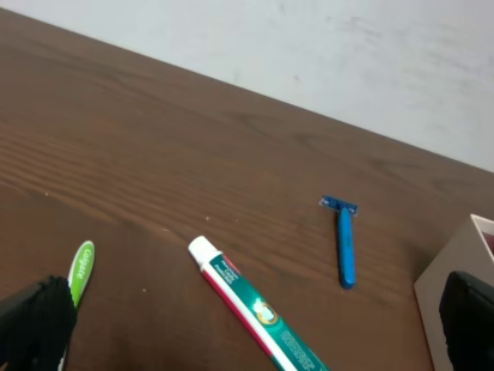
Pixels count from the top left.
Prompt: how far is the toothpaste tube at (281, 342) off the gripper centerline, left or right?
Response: 2.2 cm to the right to line up with the toothpaste tube.

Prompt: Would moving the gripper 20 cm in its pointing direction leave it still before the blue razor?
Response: yes

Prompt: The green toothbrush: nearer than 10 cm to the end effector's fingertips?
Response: no

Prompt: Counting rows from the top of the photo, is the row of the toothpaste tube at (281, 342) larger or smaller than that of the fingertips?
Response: The row number is larger for the toothpaste tube at (281, 342).

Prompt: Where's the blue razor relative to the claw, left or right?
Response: Looks like right.

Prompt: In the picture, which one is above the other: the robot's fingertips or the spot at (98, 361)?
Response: In the picture, the robot's fingertips are above the spot at (98, 361).

